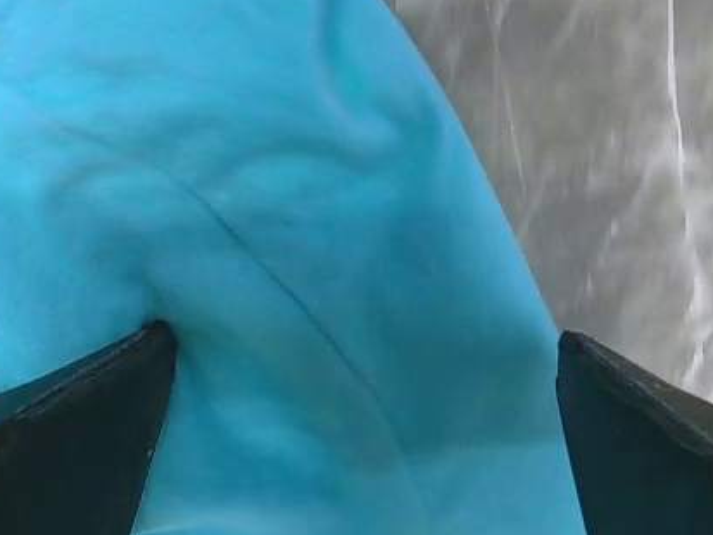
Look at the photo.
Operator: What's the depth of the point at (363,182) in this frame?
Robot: 149 millimeters
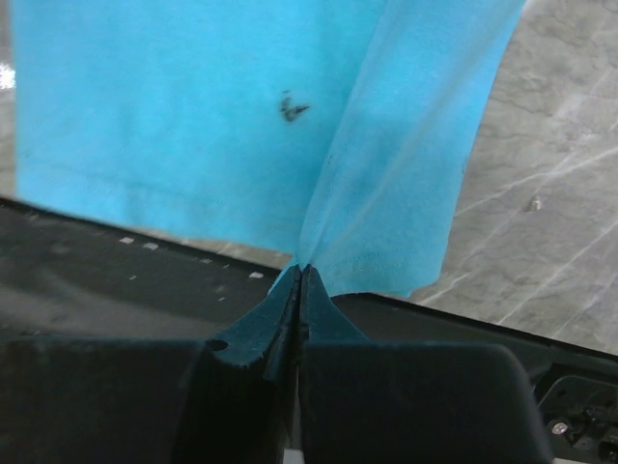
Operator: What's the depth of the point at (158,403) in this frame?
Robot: 30 millimeters
